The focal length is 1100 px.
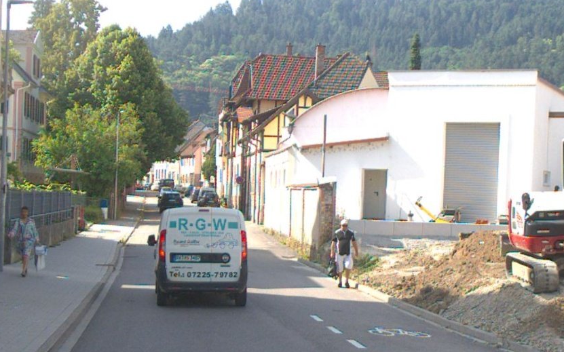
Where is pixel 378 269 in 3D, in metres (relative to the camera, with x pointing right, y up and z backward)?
(2.80, -2.60, -31.95)

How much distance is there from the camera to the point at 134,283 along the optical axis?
2701 cm

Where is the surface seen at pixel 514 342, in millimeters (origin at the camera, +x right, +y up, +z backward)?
(3399, -2325, -16059)

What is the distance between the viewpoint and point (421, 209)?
45.8 metres

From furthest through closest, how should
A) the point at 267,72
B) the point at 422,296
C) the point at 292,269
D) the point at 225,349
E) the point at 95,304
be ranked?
the point at 267,72 → the point at 292,269 → the point at 422,296 → the point at 95,304 → the point at 225,349

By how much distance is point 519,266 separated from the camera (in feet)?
66.6

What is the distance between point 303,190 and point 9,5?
693 inches

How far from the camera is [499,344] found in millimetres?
16266

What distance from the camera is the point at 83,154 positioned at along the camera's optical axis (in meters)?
67.3

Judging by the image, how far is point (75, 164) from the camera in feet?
222

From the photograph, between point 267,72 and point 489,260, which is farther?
point 267,72

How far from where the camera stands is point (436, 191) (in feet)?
149

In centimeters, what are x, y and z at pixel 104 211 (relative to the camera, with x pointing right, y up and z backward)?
(-1074, -206, -6582)

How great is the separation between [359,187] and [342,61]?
2793cm

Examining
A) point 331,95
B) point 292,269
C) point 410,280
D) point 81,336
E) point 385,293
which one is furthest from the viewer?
point 331,95

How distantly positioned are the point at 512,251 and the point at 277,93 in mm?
54851

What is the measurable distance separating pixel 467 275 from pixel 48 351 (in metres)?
12.4

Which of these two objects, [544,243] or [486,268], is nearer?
[544,243]

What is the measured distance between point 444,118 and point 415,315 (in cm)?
2485

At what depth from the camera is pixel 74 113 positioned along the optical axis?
3010 inches

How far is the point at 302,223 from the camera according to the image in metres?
41.7

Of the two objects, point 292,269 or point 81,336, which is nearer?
point 81,336

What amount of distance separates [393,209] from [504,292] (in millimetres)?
26961
